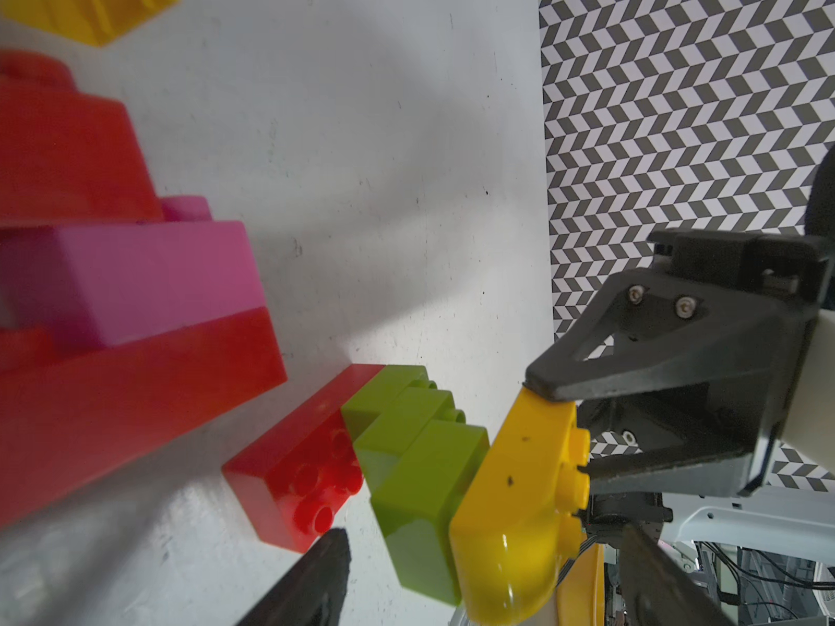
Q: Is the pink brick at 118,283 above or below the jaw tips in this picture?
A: The pink brick at 118,283 appears above the jaw tips in the picture.
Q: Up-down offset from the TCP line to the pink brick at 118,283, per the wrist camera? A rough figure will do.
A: Move 3 in up.
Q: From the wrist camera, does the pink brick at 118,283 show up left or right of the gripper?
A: The pink brick at 118,283? left.
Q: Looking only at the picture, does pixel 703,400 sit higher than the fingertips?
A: Yes.
